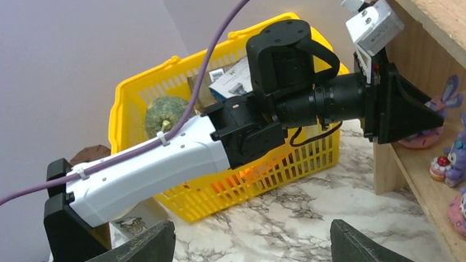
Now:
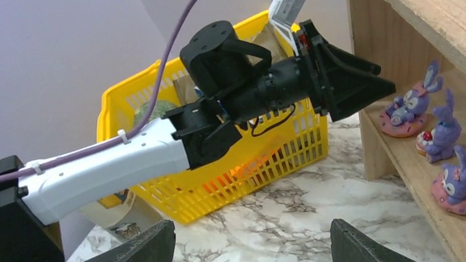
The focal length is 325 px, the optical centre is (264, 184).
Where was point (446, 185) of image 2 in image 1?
[464, 210]
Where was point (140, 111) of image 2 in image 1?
[153, 106]
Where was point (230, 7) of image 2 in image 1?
[250, 7]
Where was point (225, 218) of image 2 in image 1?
[230, 219]
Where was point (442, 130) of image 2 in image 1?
[463, 154]
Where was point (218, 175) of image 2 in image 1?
[227, 176]
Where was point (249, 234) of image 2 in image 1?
[254, 237]
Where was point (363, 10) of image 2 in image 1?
hidden
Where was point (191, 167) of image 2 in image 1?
moved
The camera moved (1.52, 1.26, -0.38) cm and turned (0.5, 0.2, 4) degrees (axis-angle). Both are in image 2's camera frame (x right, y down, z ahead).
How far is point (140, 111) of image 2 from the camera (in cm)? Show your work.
In image 1: (153, 106)
Lens distortion: small
Corrected for the turn = (153, 106) rotated by (-0.5, -0.2, -4) degrees = (147, 117)
Disparity in x = 147 - 140 = 7 px, too small to triangulate
Depth by eye ≈ 73.1 cm
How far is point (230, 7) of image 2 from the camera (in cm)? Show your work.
In image 1: (250, 7)
Lens distortion: small
Corrected for the turn = (250, 7) rotated by (-0.5, -0.2, -4) degrees = (237, 12)
Disparity in x = 237 - 230 = 7 px, too small to triangulate
Depth by eye ≈ 79.7 cm
